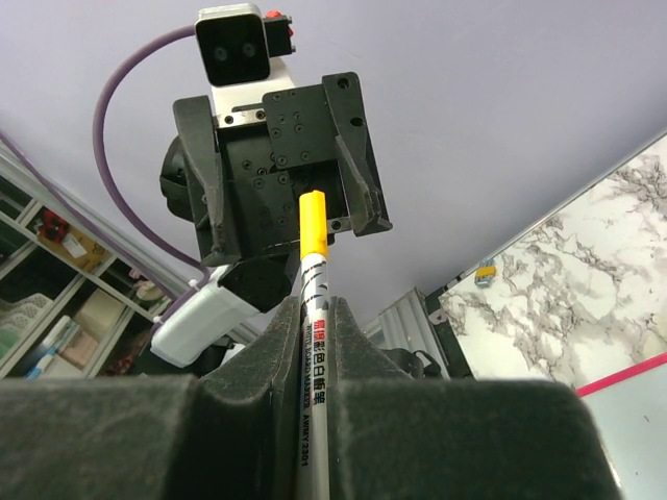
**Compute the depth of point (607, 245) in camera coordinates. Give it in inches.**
22.0 in

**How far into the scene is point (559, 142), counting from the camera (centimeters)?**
66.7 cm

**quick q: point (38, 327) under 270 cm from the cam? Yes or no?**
Yes

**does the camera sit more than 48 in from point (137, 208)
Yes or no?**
No

